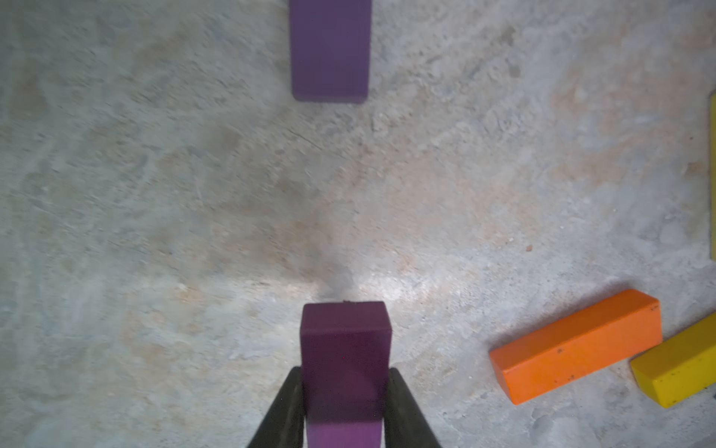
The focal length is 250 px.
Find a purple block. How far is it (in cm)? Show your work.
Position in the image: (346, 332)
Endpoints: (302, 374), (387, 374)
Apparent size = 387 - 302 = 85 px
Real size ≈ 2.7 cm
Depth = focal length * real size / apparent size = 250 * 2.7 / 85 = 7.9 cm
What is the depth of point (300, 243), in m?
0.123
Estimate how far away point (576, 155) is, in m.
0.119
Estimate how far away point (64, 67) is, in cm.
9.7
